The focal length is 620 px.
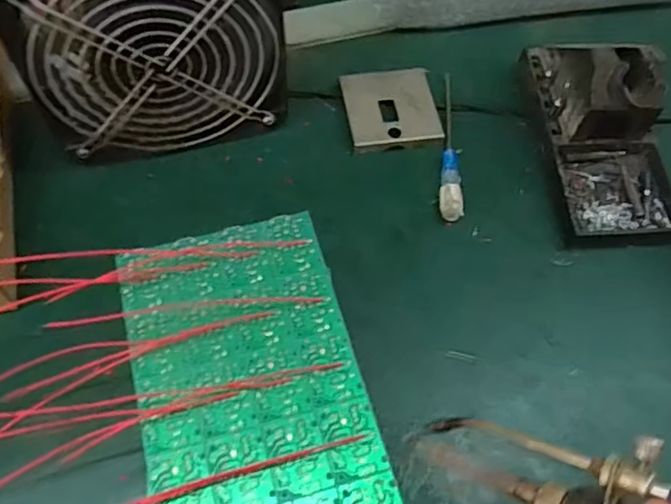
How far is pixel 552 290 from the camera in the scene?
1.262 feet

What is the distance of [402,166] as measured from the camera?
16.61 inches

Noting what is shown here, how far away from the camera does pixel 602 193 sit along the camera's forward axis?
16.23 inches

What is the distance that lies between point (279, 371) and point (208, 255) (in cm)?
7.3

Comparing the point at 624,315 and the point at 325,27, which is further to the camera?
the point at 325,27

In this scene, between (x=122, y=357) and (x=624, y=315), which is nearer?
(x=122, y=357)

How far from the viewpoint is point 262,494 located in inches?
10.42

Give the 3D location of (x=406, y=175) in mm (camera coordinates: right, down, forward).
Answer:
(48, -52, 418)

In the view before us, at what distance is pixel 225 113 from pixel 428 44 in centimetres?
18.6

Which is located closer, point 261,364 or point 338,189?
point 261,364

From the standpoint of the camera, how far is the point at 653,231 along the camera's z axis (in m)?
0.398

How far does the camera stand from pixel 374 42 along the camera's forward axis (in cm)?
49.5

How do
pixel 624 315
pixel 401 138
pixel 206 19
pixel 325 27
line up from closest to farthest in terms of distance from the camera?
pixel 206 19 < pixel 624 315 < pixel 401 138 < pixel 325 27

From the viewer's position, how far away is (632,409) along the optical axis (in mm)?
352

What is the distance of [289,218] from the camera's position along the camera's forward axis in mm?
333

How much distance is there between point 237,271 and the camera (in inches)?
12.50

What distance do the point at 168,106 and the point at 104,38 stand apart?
0.205 ft

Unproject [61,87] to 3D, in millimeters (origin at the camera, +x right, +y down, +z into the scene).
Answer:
(-156, -94, 352)

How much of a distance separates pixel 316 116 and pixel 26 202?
0.661 feet

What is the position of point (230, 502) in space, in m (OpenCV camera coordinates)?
(-0.045, 0.106, 0.262)

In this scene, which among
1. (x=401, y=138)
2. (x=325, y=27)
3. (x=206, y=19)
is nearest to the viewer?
(x=206, y=19)

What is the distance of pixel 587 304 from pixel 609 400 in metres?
0.059

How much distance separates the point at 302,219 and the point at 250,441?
11.9cm
